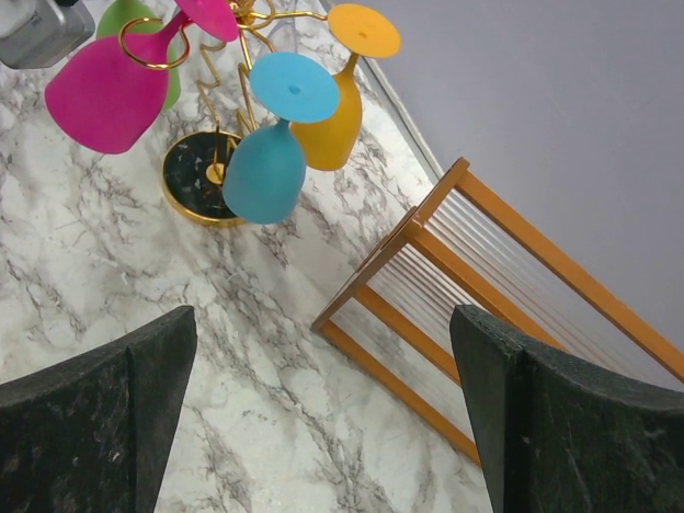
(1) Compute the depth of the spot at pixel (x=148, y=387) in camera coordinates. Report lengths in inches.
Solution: I'd estimate 4.3 inches.
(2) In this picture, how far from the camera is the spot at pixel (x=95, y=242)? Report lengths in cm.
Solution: Approximately 55.2 centimetres.
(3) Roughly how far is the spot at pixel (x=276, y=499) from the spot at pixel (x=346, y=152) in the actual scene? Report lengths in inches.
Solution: I'd say 16.6 inches.
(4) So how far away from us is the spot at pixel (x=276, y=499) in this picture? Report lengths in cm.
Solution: It's 50.0 centimetres away.
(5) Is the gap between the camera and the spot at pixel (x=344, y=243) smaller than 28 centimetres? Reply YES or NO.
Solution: NO
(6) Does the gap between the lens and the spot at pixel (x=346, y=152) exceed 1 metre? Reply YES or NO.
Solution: NO
